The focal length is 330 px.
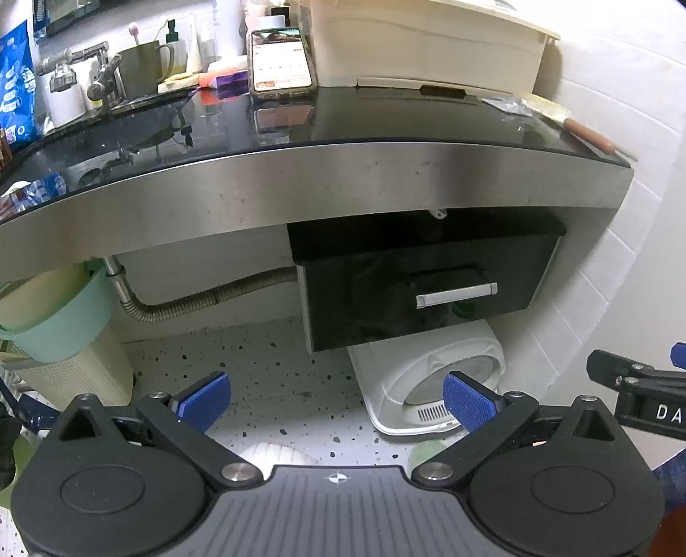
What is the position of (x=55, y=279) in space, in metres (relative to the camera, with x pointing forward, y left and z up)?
(0.458, 0.540, 0.007)

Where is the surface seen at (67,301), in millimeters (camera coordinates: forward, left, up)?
(477, 526, -35)

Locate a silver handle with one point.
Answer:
[456, 294]

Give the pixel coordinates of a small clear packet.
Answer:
(507, 104)

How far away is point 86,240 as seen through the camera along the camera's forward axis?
0.236 meters

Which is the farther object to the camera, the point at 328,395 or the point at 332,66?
the point at 328,395

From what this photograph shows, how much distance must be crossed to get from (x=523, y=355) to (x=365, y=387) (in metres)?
0.375

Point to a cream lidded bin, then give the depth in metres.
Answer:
(423, 37), 0.364 metres

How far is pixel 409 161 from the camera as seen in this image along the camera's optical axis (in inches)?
10.54

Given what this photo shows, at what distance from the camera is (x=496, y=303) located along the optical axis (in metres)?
0.565

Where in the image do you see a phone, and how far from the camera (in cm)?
(281, 59), 36.9 cm

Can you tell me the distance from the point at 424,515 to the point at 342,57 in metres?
0.473

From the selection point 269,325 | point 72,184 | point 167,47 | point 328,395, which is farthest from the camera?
point 269,325

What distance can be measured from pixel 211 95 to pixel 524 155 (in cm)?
41.6

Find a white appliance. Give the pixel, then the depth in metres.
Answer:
[433, 386], 0.674 metres

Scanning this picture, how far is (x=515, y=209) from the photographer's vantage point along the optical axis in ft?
1.684

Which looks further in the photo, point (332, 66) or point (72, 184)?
point (332, 66)

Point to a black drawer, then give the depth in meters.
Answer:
(428, 288), 0.478 meters

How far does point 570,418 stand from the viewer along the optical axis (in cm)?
7.4

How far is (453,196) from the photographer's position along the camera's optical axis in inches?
11.93

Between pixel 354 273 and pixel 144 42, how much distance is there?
0.628m

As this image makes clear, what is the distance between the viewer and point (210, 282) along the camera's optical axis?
916 mm

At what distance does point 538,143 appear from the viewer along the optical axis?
0.293 metres
